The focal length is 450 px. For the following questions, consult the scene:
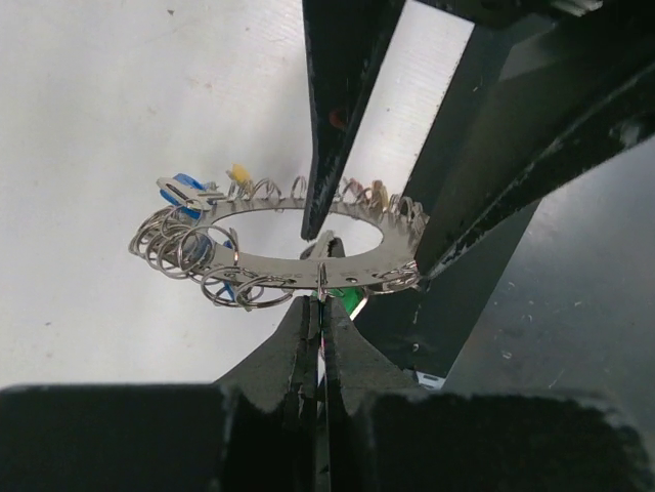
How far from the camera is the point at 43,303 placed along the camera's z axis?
16.35 inches

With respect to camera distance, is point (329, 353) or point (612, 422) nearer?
point (612, 422)

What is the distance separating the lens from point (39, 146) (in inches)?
14.67

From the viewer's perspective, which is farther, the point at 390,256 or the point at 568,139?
the point at 390,256

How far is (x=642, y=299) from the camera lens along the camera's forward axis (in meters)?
0.461

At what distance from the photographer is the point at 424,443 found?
0.031 meters

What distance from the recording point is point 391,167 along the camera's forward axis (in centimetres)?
39.9

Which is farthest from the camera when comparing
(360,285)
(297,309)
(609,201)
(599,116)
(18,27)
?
(609,201)

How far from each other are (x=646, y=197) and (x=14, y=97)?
1.879ft

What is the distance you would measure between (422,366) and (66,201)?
0.376m

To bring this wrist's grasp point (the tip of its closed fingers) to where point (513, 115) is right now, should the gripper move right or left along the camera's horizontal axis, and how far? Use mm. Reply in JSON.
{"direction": "right", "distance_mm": 43}

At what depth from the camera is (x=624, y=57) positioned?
0.076m

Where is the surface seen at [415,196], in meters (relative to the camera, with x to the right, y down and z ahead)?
(0.080, -0.045, 0.408)

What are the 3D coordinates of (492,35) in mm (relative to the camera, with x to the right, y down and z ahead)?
(138, -176, 370)

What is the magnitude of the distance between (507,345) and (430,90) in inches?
10.71

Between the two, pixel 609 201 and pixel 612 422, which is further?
pixel 609 201

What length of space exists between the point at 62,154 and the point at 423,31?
1.050 feet

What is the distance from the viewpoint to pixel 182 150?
382mm

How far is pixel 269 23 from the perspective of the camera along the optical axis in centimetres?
35.6

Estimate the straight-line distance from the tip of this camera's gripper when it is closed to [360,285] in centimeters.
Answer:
1.7

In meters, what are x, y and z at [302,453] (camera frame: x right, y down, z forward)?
(-0.004, 0.030, 0.065)

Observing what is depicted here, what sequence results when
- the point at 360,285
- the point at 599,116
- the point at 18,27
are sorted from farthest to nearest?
the point at 18,27
the point at 360,285
the point at 599,116

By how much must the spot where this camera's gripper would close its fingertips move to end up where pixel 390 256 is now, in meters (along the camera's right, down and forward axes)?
(0.026, -0.015, 0.026)

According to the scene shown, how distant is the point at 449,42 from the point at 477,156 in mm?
304

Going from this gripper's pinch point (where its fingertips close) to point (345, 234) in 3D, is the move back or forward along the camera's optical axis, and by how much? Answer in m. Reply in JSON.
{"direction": "forward", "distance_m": 0.261}

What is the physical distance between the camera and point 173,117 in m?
0.373
